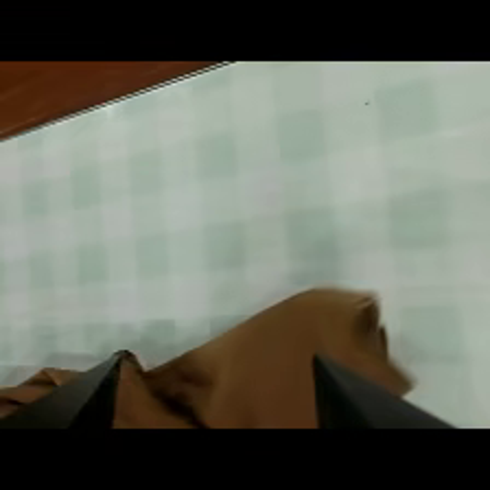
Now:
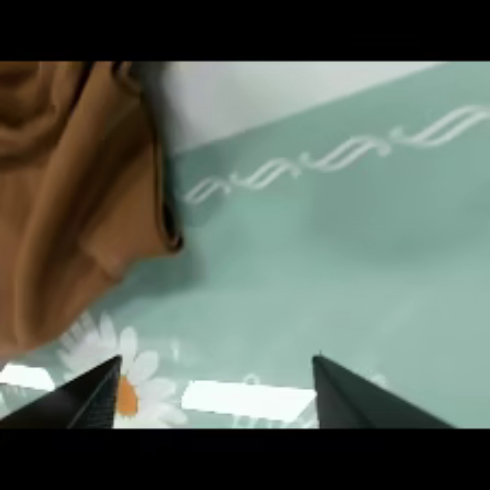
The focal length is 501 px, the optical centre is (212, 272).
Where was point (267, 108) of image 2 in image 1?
out of view
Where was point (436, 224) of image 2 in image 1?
out of view
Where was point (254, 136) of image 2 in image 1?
out of view
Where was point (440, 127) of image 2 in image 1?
out of view
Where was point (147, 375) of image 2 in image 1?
out of view
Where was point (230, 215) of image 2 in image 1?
out of view
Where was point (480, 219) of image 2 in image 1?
out of view
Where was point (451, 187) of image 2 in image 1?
out of view
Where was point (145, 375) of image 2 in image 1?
out of view
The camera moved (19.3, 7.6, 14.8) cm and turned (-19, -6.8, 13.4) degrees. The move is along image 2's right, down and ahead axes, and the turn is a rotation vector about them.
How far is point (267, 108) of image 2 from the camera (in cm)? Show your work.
Same point in image 1: out of view, so can't triangulate
Estimated depth: about 20.4 cm
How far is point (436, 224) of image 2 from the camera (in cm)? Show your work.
Same point in image 1: out of view, so can't triangulate
Estimated depth: about 17.7 cm
